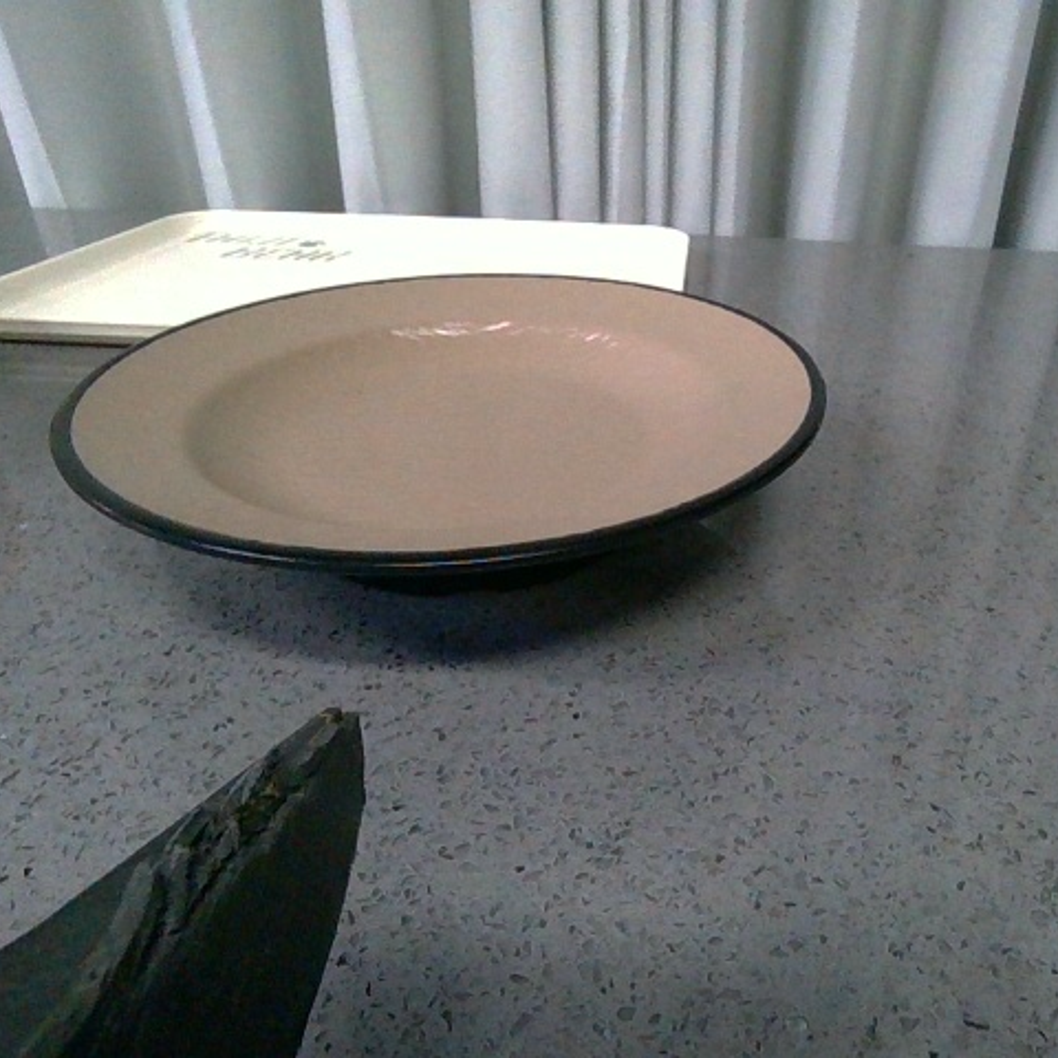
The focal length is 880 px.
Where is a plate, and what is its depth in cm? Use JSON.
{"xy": [448, 424], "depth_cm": 30.7}
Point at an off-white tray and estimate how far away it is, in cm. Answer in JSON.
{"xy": [184, 265], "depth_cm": 57.8}
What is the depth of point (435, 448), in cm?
29.3
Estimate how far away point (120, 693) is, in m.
0.213
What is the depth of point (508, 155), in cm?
67.0
